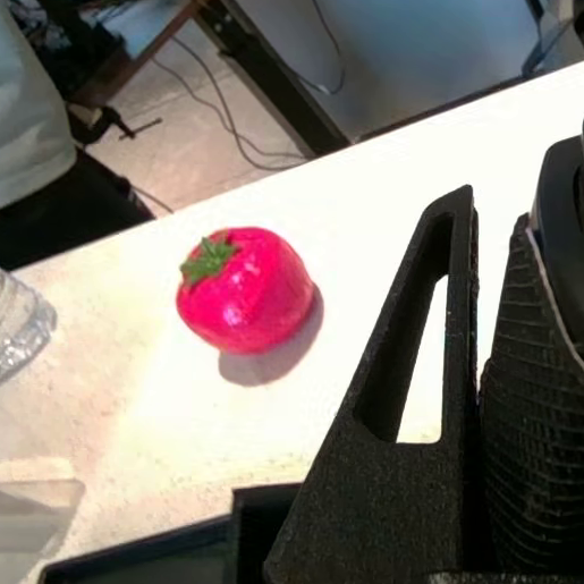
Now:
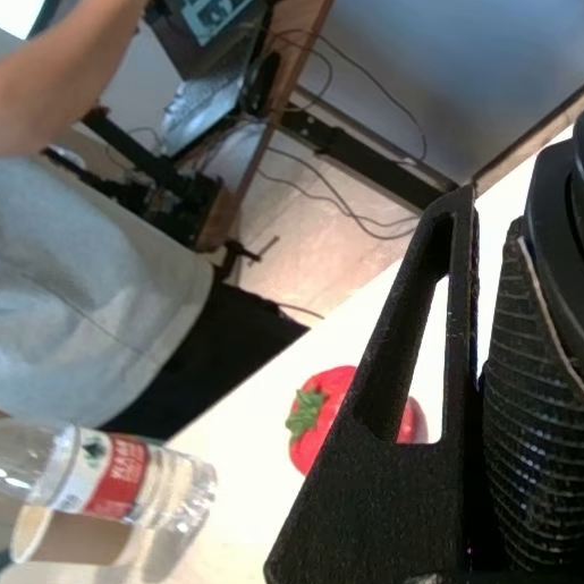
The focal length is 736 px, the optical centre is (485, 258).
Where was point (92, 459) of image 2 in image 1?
out of view
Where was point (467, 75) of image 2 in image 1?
[392, 36]
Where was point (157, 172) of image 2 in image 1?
[52, 6]
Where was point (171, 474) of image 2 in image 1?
[10, 301]
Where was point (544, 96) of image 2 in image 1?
[457, 83]
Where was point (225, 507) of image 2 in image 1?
[60, 350]
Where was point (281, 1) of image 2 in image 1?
out of view
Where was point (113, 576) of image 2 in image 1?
out of view
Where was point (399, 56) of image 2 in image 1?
out of view
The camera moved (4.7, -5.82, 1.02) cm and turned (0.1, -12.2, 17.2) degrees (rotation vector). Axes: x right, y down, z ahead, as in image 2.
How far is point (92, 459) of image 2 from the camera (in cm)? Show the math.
Match in image 1: out of view, so can't triangulate
Depth ≈ 56.4 cm
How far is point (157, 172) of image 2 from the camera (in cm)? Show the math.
Match in image 1: (52, 6)
Lens distortion: too large to triangulate
Depth ≈ 110.1 cm
